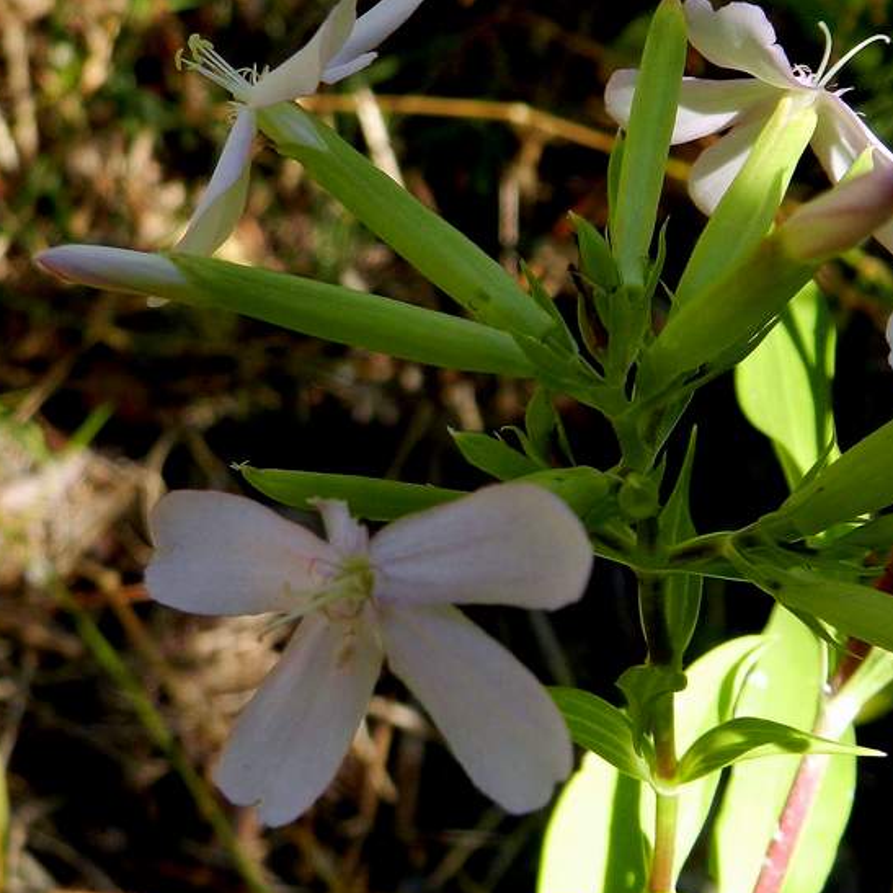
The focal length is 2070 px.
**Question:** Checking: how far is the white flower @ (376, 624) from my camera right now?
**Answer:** 12.1 centimetres.

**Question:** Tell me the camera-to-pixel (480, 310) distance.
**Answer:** 13.2 centimetres.

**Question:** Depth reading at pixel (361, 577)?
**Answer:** 12.2 centimetres.

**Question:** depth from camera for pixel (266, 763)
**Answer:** 12.0 centimetres.

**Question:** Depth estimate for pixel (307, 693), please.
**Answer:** 12.2 centimetres.

